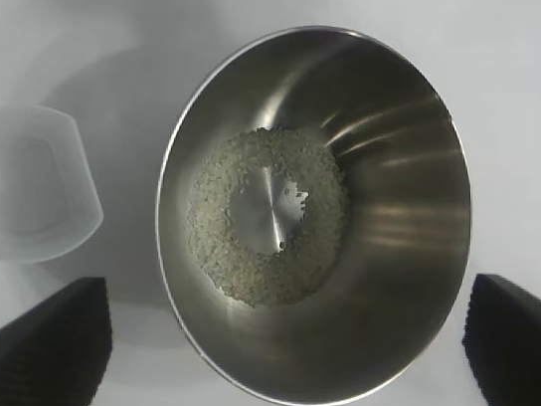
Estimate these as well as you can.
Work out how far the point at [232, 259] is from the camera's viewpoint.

about 37.3 centimetres

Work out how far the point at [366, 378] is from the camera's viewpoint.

about 30.6 centimetres

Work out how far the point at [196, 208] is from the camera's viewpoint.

about 36.1 centimetres

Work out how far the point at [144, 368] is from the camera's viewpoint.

about 34.8 centimetres

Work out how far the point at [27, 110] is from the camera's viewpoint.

about 31.4 centimetres

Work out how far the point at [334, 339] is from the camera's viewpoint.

about 34.5 centimetres

